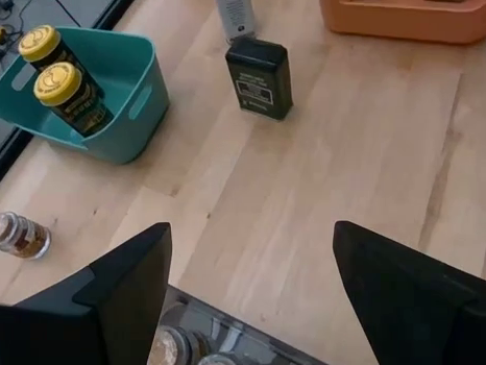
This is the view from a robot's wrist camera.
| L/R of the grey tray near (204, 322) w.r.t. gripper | left |
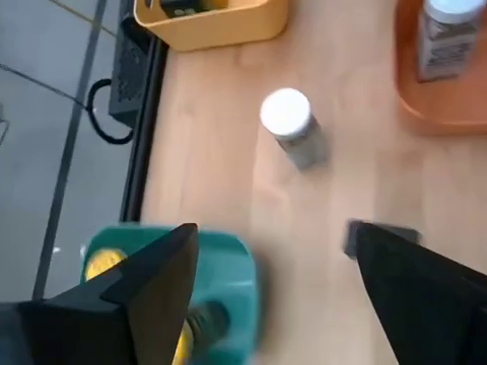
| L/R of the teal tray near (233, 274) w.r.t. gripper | left |
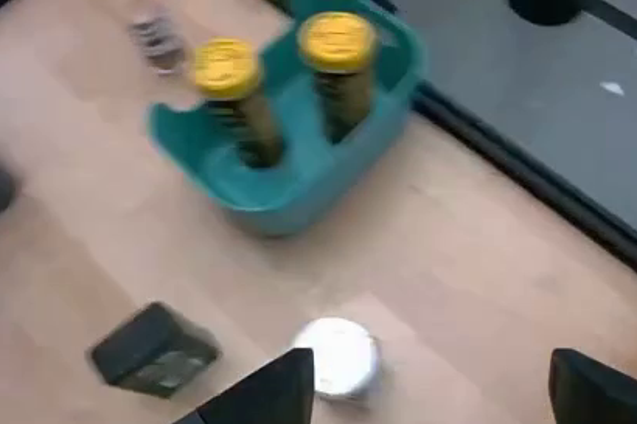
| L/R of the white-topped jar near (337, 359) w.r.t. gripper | left |
